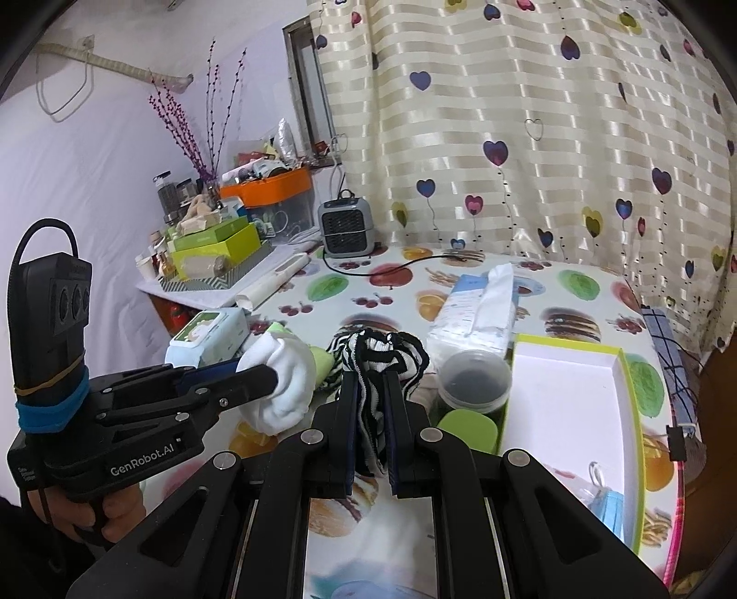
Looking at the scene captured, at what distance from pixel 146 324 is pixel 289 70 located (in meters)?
1.11

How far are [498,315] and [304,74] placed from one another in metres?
0.93

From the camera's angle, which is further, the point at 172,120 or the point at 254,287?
the point at 172,120

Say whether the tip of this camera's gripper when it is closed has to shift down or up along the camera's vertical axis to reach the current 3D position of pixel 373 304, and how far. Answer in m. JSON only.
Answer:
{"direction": "up", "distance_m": 0.044}

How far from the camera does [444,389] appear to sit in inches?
9.18

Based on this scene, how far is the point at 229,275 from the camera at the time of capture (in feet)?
2.07

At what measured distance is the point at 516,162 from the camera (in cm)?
52.8

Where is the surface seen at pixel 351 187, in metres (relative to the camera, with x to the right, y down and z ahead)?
(-0.039, -0.312, 0.681)

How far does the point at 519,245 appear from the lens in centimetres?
63.5

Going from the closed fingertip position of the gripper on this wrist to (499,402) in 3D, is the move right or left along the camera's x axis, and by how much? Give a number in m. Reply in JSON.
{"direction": "right", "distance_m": 0.110}

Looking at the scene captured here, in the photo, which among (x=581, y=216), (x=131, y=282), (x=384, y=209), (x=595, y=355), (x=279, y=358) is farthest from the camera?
(x=131, y=282)

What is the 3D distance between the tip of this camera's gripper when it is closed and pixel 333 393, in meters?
0.20

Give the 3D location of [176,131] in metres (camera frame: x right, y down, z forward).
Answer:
(-0.729, -0.681, 0.741)

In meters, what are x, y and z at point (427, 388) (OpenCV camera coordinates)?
(0.058, 0.077, 0.263)

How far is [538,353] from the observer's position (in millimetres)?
297

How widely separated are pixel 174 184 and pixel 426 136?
1023 millimetres

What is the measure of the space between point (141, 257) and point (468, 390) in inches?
47.20

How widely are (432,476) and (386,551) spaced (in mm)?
181

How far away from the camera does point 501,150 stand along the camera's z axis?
538 millimetres

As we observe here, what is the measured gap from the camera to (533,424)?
0.771 feet

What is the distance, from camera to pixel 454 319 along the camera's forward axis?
0.956 feet

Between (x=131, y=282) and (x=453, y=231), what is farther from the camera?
(x=131, y=282)

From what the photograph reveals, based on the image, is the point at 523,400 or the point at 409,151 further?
the point at 409,151

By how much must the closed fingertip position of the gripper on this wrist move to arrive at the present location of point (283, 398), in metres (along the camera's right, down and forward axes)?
(-0.052, 0.019, 0.036)

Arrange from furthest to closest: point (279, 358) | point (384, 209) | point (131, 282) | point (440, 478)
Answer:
point (131, 282) > point (384, 209) > point (279, 358) > point (440, 478)

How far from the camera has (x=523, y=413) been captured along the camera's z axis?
248 mm

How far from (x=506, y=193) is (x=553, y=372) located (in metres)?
0.49
